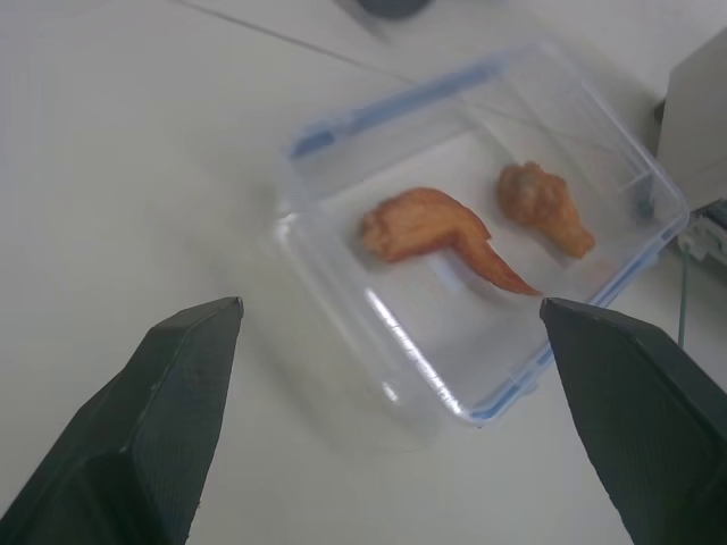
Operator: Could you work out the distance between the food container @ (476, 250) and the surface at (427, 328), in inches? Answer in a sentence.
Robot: The vector from the food container @ (476, 250) to the surface at (427, 328) has a length of 2.0 inches.
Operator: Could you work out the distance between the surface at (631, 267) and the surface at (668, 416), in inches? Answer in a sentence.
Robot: The vector from the surface at (631, 267) to the surface at (668, 416) has a length of 8.7 inches.
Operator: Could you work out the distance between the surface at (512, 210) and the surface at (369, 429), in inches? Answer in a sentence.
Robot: The vector from the surface at (512, 210) to the surface at (369, 429) has a length of 5.9 inches.
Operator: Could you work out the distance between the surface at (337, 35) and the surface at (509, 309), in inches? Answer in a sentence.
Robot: The vector from the surface at (337, 35) to the surface at (509, 309) has a length of 7.5 inches.
